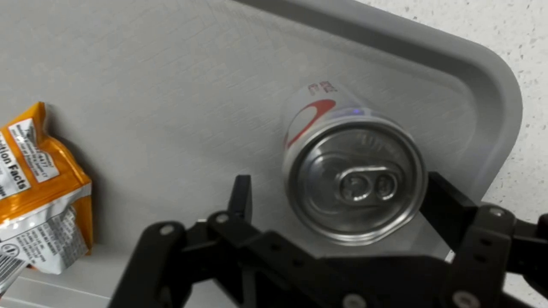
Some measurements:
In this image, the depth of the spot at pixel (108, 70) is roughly 20.9 centimeters.
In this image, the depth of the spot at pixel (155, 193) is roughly 24.1 centimeters.
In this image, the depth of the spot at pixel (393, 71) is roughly 20.8 centimeters.
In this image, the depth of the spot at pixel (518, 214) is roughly 24.8 centimeters.
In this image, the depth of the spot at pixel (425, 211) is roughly 15.4 centimeters.
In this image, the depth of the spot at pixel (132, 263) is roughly 8.9 centimeters.
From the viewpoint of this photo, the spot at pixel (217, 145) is 22.7 centimeters away.
